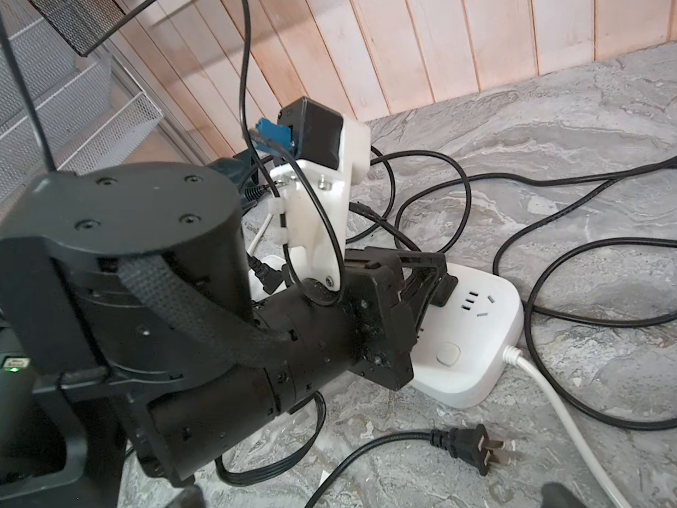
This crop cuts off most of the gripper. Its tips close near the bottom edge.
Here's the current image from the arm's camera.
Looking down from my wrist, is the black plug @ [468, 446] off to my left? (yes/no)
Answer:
no
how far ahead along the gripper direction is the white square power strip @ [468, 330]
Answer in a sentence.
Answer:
Looking down the gripper's axis, the fingertips are behind the white square power strip @ [468, 330] by 0.169 meters.
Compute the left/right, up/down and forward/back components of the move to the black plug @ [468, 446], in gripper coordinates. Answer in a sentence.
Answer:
In the end effector's own frame, reaching the black plug @ [468, 446] takes a move of 0.057 meters right, 0.095 meters down and 0.107 meters forward.
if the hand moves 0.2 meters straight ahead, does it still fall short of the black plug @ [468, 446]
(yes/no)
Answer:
no
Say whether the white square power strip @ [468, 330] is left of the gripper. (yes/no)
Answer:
no
